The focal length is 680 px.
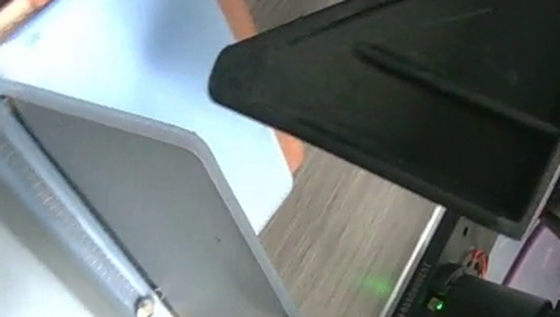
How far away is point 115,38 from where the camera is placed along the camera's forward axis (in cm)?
16.6

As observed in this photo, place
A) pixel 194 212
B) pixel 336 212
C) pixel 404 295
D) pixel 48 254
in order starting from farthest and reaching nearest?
1. pixel 404 295
2. pixel 336 212
3. pixel 48 254
4. pixel 194 212

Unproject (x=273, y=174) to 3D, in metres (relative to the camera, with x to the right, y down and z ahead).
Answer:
(-0.001, 0.005, 0.223)

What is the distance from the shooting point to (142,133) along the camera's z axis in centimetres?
12.3

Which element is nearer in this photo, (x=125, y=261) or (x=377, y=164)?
(x=377, y=164)

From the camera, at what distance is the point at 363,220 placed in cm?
29.7

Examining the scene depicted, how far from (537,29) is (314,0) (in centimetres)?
10.8

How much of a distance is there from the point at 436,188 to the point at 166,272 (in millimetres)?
70

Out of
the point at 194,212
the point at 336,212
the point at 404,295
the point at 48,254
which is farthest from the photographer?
the point at 404,295

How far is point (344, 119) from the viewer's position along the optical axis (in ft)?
0.506

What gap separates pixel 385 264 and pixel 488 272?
5.75 inches

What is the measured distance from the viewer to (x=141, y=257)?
0.571 ft

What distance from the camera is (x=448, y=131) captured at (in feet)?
0.487

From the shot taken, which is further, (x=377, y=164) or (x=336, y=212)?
(x=336, y=212)

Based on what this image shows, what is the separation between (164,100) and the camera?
0.604ft

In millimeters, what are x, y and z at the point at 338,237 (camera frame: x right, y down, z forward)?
(25, 33, 284)

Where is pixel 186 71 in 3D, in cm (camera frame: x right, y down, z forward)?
(-2.3, -2.2, 18.9)

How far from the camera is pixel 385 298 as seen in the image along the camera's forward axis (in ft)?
1.093

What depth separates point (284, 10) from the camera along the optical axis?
0.743ft

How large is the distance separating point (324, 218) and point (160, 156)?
15.4 centimetres

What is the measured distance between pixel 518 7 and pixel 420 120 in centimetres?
3.1

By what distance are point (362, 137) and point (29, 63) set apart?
71 millimetres

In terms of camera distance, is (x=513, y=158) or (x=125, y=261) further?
(x=125, y=261)
